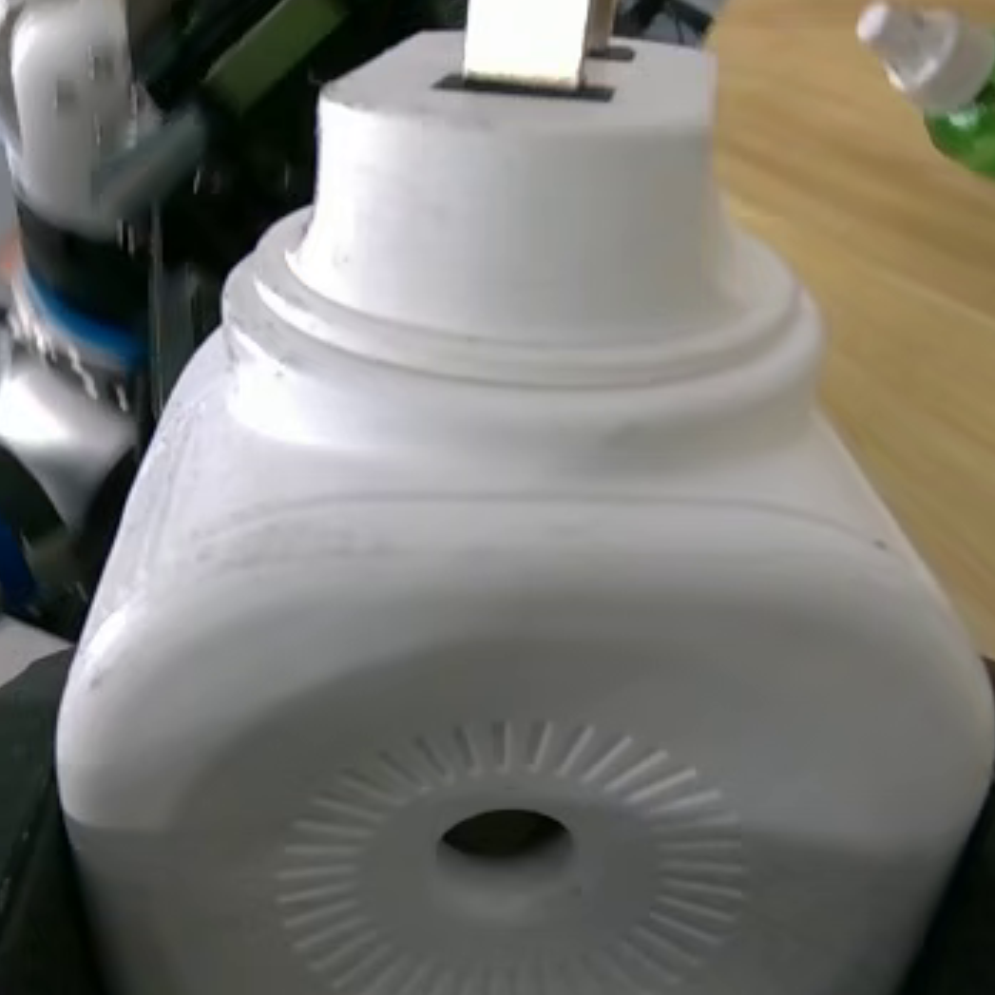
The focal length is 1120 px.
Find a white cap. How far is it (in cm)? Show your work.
Position in the image: (936, 52)
Edges: (859, 21), (984, 84)
Span in the image = sqrt((984 - 859)^2 + (84 - 21)^2) = 140 px
True span: about 4.5 cm
Distance = focal length * true span / span in the image = 1120 * 4.5 / 140 = 36.0 cm
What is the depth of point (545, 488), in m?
0.06
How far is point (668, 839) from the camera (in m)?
0.07
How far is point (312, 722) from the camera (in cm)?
6.2
